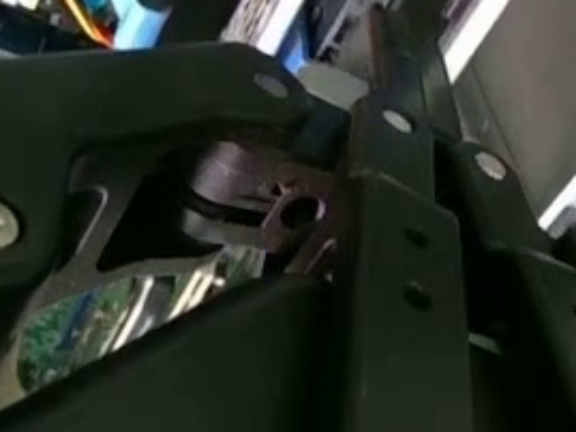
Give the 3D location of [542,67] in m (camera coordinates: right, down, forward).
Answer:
(0.083, -0.049, 0.270)

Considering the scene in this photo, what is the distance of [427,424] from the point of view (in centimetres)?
7.1

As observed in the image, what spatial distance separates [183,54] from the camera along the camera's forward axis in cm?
10.8

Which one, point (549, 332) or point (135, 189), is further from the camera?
point (135, 189)

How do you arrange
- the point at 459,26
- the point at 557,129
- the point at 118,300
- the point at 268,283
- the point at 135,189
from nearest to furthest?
1. the point at 268,283
2. the point at 135,189
3. the point at 459,26
4. the point at 557,129
5. the point at 118,300

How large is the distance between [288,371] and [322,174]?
4.0cm

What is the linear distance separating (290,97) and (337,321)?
4.2cm

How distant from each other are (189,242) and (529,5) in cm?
21.9

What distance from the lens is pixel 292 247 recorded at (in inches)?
4.57

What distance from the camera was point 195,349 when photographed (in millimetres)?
77

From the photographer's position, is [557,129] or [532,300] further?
[557,129]

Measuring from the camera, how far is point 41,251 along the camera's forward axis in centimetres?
7.3

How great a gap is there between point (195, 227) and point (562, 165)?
0.534 ft

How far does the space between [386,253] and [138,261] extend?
0.113ft

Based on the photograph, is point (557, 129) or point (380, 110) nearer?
point (380, 110)

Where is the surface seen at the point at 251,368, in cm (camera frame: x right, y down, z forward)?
(-0.3, 1.4, 7.8)

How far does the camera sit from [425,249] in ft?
0.302

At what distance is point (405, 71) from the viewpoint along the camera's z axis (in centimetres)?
13.7

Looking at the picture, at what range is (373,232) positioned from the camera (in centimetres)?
9.0

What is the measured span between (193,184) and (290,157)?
0.043ft

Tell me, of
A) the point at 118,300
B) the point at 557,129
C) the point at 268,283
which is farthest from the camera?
the point at 118,300

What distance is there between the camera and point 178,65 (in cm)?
10.5

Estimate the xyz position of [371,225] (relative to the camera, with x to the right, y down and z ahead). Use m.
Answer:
(0.009, 0.001, 0.091)
